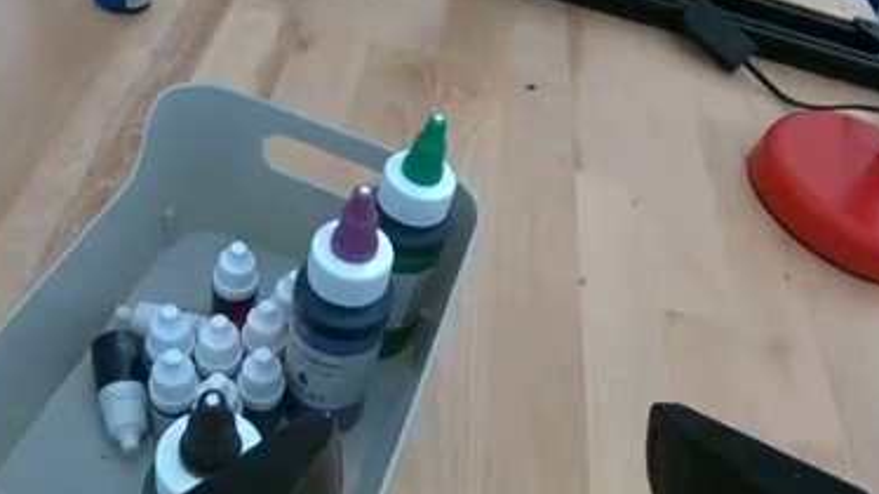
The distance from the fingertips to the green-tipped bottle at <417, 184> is 6.7 in.
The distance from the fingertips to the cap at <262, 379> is 7.1 in.
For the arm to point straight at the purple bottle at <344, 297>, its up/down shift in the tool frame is 1.2 in down.
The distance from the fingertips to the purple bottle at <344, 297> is 5.8 in.
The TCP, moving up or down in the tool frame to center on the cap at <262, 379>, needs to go 2.6 in down.
